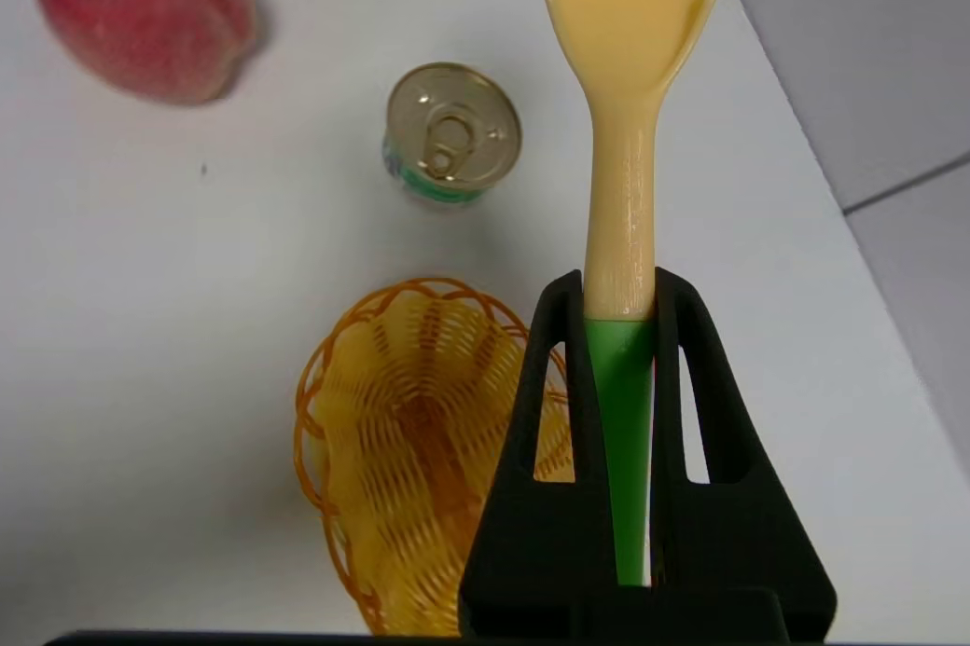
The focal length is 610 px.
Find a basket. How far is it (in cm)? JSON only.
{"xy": [406, 446], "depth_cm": 27.1}
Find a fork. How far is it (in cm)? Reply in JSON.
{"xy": [620, 250], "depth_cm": 11.5}
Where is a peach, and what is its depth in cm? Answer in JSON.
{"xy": [147, 35], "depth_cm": 22.6}
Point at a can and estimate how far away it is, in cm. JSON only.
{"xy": [451, 133], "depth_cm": 29.8}
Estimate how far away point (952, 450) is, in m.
0.440
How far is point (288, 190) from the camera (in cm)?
29.1
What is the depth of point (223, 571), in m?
0.247
